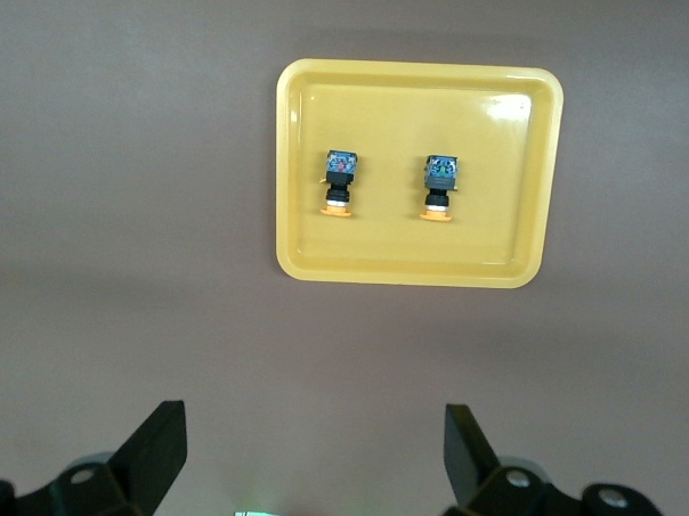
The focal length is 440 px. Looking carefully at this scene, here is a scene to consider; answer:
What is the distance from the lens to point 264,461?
2.152 feet

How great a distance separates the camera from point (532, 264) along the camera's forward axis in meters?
0.551

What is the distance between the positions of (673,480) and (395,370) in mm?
447

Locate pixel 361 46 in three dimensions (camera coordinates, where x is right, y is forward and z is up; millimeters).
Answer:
(20, 520, 253)

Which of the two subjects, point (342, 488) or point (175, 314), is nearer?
point (175, 314)

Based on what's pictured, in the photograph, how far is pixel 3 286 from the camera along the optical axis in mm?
603

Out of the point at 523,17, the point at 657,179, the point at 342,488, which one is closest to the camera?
the point at 523,17

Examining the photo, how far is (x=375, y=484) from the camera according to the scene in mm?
659

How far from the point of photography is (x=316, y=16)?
51.4 centimetres

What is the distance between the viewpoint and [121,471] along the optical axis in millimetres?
114

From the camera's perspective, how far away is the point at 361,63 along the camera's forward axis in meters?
0.502

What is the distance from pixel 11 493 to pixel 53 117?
0.568 m

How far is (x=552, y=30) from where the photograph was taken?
0.510 m

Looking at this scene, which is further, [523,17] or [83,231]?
[83,231]

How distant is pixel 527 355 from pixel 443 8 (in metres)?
0.459

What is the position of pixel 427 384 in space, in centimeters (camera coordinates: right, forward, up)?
(11.6, 61.9, -17.8)

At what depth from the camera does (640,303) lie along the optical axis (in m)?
0.583

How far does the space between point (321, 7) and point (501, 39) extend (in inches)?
8.49

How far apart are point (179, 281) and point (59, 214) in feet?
0.582

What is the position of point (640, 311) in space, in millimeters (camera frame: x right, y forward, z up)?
(398, 585, -72)

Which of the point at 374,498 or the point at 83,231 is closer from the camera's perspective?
the point at 83,231

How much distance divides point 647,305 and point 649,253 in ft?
0.238

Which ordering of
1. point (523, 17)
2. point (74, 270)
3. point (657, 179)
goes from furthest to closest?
point (74, 270) → point (657, 179) → point (523, 17)
